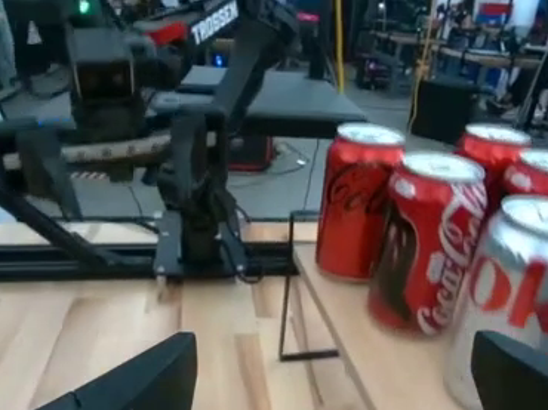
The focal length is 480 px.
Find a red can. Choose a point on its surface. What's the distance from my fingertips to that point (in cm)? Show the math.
Where the fingertips would meet: pixel (342, 348), depth ≈ 10.9 cm
Red can: pixel (366, 150), depth ≈ 35.8 cm
Ahead = object depth − fingertip depth = 35.8 − 10.9 = 24.9 cm
Right of the fingertips ≈ 4.3 cm
Down from the fingertips ≈ -10.5 cm
Straight-line distance = √(ahead² + right² + down²) = √(24.9² + 4.3² + (-10.5)²) = 27.4 cm
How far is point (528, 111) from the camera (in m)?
4.454
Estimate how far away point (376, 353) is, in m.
0.338
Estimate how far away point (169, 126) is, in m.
0.419
